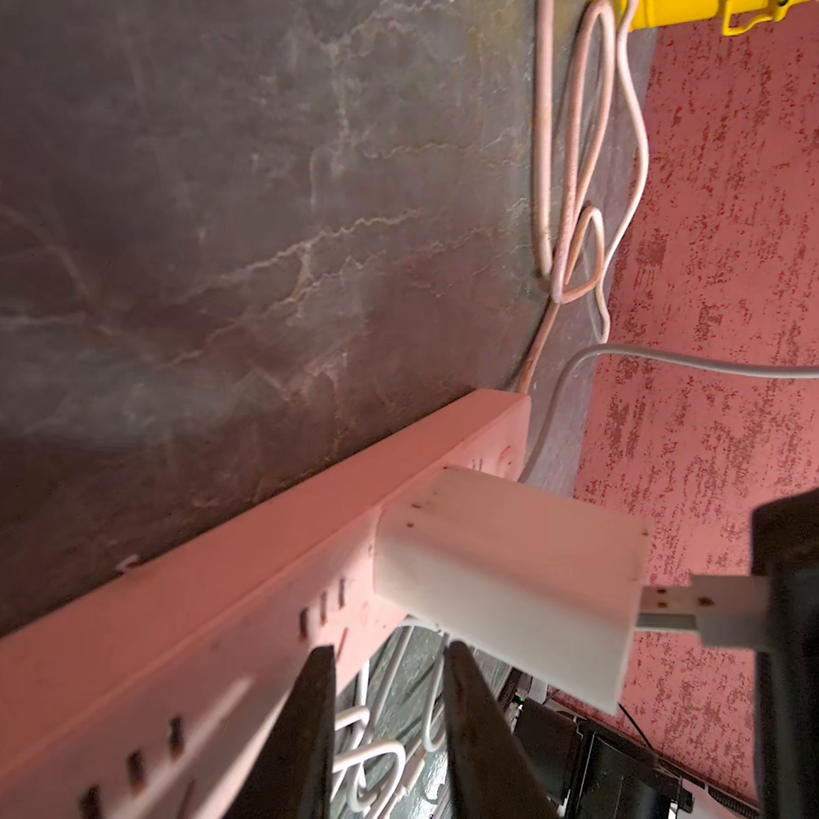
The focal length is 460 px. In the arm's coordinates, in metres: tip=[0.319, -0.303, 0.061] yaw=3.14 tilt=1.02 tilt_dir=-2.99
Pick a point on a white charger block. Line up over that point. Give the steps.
White charger block: at (506, 589)
Going straight down, the gripper lands at: (324, 631)
Error right in the image: about 0.018 m
Error up in the image: about 0.013 m
Image right, in the arm's axes = (cos(yaw), sin(yaw)) = (cos(3.14), sin(3.14)) = (-1.000, 0.002)
Image up, in the arm's axes = (-sin(yaw), cos(yaw)) = (-0.002, -1.000)
Move = error right * image right + error up * image up = 0.018 * (-1.000, 0.002) + 0.013 * (-0.002, -1.000) = (-0.018, -0.013) m
Target = tip + move = (0.319, -0.303) + (-0.018, -0.013) = (0.301, -0.316) m
Distance to move = sqrt((-0.018)^2 + (-0.013)^2) = 0.022 m
Lined up to begin with (within 0.02 m)? 0.022 >= 0.02, so no
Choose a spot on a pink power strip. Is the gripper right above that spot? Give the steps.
Pink power strip: at (136, 639)
Going straight down, the gripper lands at: (324, 631)
Error right in the image: about -0.034 m
Error up in the image: about 0.022 m
Image right, in the arm's axes = (cos(yaw), sin(yaw)) = (cos(3.14), sin(3.14)) = (-1.000, 0.002)
Image up, in the arm's axes = (-sin(yaw), cos(yaw)) = (-0.002, -1.000)
Move = error right * image right + error up * image up = -0.034 * (-1.000, 0.002) + 0.022 * (-0.002, -1.000) = (0.034, -0.022) m
Target = tip + move = (0.319, -0.303) + (0.034, -0.022) = (0.353, -0.325) m
Distance to move = sqrt(0.034^2 + (-0.022)^2) = 0.040 m
Lined up (within 0.02 m)? 0.040 >= 0.02, so no
